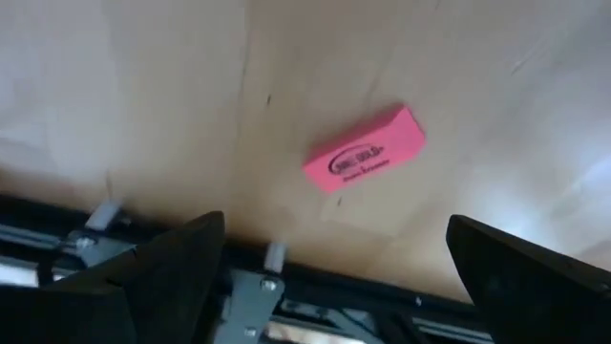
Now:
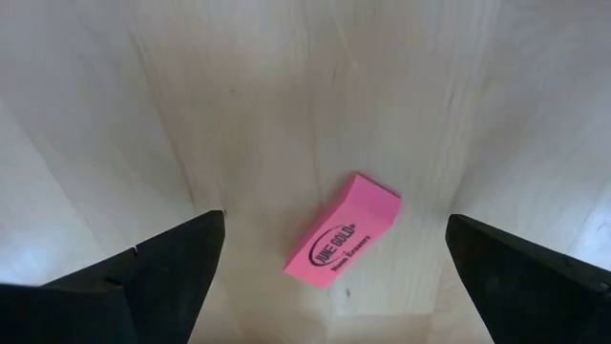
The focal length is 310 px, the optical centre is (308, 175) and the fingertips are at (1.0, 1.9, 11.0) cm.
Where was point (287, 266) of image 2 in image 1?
[305, 165]
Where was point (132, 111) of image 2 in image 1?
out of view
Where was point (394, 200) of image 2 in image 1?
[420, 135]
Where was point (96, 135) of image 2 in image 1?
out of view
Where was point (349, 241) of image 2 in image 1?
[371, 160]
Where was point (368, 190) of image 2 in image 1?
[408, 123]
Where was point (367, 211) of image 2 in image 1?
[400, 139]
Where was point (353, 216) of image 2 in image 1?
[386, 140]
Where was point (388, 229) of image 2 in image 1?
[407, 159]
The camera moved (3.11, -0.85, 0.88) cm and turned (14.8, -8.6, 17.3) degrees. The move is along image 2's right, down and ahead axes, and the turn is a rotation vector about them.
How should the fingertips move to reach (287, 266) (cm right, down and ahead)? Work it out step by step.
In image 1: (305, 165)
Lens distortion: small
Corrected for the turn = (305, 165) rotated by (-14.8, 8.6, -17.3) degrees = (361, 240)
Shift in x = 361 - 287 = 74 px
Pixels from centre = 361 - 308 = 53 px
Depth = (focal length × move right - pixels from centre × move ahead) / shift = (310 × 3.11 - 53 × 0.88) / 74 = (964.1 - 46.64) / 74 = 917.46 / 74 = 12.4 cm
Right of the camera = (x - centre x) × depth / focal length = (287 - 308) × 12.4 / 310 = -0.8 cm
Down from the camera = (y - centre y) × depth / focal length = (266 - 175) × 12.4 / 310 = 3.6 cm
Offset = (right, down, depth) - fingertips = (-0.8, 3.6, 12.4) - (1.0, 1.9, 11.0) = (-1.8, 1.7, 1.4) cm
Between the fingers? no
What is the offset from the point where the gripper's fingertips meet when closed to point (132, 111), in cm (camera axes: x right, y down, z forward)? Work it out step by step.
In image 1: out of view, so can't triangulate
Estimated depth ≈ 9.3 cm
Right of the camera = (x - centre x) × depth / focal length = (132 - 308) × 9.3 / 310 = -5.3 cm
Down from the camera = (y - centre y) × depth / focal length = (111 - 175) × 9.3 / 310 = -1.9 cm
Offset = (right, down, depth) - fingertips = (-5.3, -1.9, 9.3) - (1.0, 1.9, 11.0) = (-6.3, -3.8, -1.7) cm
Between the fingers? no
